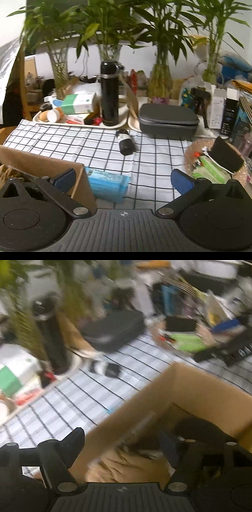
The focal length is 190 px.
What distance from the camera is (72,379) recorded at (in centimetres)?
53.1

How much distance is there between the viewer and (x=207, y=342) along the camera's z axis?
591 millimetres

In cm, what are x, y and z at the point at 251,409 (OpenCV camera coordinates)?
(17.4, 3.2, 21.4)

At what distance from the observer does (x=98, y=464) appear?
217 mm

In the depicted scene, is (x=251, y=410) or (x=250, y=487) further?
(x=251, y=410)

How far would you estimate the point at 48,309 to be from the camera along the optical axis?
415 mm

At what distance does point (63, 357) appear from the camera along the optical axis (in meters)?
0.526

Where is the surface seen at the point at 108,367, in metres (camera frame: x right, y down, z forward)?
(-0.047, -0.051, 0.508)

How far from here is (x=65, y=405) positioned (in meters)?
0.461

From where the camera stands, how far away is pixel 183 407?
1.026 ft

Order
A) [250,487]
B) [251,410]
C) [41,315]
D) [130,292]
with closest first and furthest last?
[250,487], [251,410], [41,315], [130,292]

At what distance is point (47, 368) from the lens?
21.40 inches

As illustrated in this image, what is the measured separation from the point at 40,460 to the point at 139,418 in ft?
0.655

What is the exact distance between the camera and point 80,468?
215 millimetres

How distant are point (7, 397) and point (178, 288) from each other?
0.692 m

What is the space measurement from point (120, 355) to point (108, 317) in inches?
6.40

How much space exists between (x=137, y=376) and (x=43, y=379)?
27.1 centimetres

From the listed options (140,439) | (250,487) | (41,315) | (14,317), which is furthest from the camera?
(14,317)

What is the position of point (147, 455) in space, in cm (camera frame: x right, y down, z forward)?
(3.1, 9.8, 25.1)

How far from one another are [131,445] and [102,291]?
65.5 cm

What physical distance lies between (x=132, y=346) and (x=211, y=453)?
1.844 feet

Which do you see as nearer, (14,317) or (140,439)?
(140,439)

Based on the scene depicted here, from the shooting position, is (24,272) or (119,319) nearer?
(24,272)
